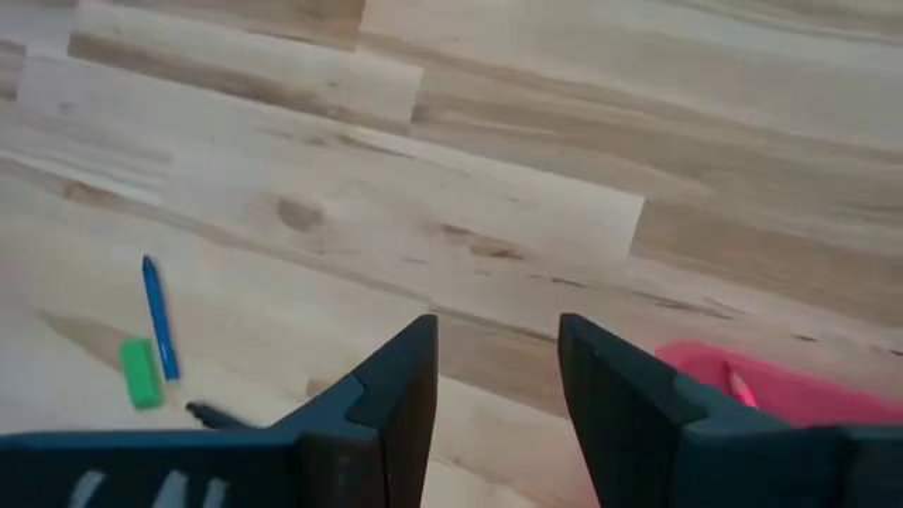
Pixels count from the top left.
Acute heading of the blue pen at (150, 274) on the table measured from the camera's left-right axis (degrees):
74
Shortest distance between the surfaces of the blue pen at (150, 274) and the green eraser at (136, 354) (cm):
0.9
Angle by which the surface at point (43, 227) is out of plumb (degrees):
90
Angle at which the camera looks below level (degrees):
76
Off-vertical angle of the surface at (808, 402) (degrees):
86
